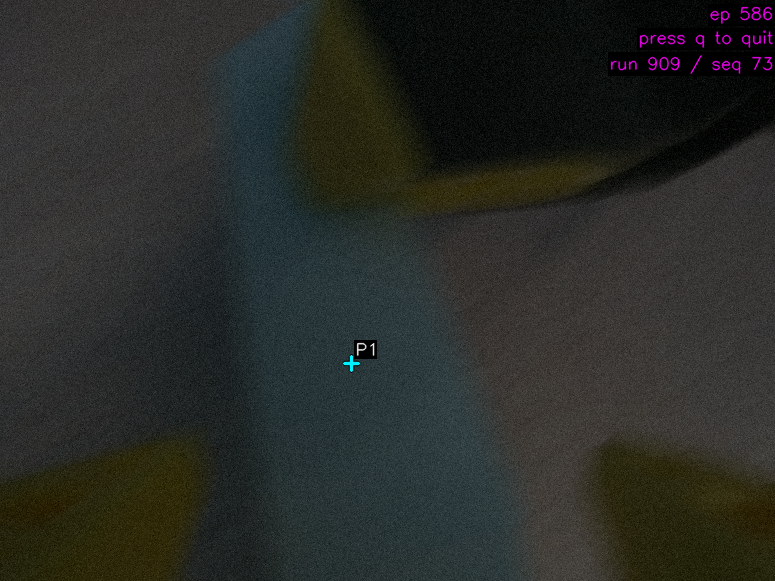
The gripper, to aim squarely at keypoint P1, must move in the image up.
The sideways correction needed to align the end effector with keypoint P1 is 8 mm left.
